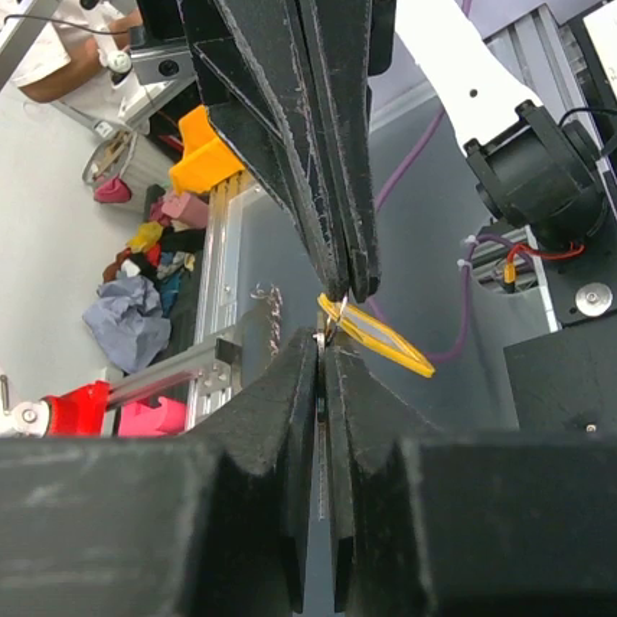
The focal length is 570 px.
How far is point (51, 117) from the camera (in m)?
2.633
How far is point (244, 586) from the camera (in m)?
0.052
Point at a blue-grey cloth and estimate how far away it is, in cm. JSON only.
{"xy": [127, 325], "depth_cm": 230.1}
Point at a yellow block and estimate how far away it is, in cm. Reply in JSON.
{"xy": [208, 163], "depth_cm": 91.9}
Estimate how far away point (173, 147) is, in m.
2.693
